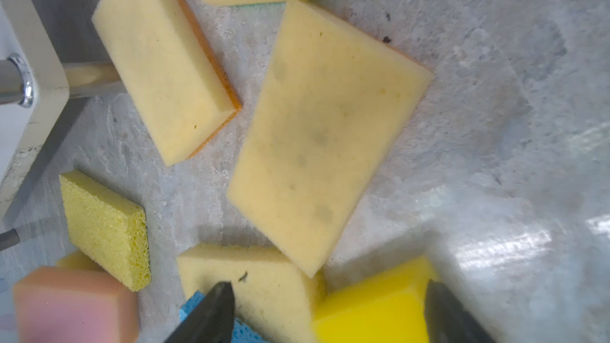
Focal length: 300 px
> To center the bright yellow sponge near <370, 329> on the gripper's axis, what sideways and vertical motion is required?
right by 21 mm / down by 57 mm
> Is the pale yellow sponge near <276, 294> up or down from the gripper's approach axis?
down
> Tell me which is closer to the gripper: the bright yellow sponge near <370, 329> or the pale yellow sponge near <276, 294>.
closer: the bright yellow sponge
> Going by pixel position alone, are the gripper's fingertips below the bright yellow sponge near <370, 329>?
no
